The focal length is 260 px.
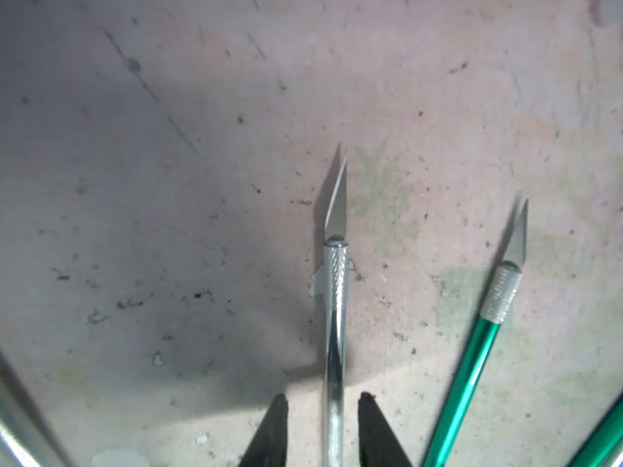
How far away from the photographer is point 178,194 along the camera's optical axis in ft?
0.241

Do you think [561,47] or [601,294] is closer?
[561,47]

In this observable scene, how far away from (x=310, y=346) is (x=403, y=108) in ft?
0.255

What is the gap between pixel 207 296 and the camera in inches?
3.19

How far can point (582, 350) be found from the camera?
0.373ft

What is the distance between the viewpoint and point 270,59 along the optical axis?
69 mm

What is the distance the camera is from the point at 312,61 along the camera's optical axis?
2.78 inches

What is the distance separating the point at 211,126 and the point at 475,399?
0.144 meters

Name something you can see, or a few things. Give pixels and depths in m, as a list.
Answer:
- silver carving knife (335, 323): 0.088 m
- bare-bladed green knife (479, 355): 0.097 m

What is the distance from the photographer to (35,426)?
3.25 inches

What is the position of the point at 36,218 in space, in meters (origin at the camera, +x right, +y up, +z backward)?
(-0.069, 0.003, -0.070)

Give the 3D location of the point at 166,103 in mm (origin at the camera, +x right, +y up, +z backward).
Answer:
(-35, 30, -68)

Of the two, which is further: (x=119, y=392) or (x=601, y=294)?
(x=601, y=294)

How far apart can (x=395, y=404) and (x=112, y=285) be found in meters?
0.109

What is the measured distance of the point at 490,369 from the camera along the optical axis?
0.354ft

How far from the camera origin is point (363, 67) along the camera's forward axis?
0.073 m

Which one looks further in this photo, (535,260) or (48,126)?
(535,260)

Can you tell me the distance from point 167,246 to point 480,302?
111 mm
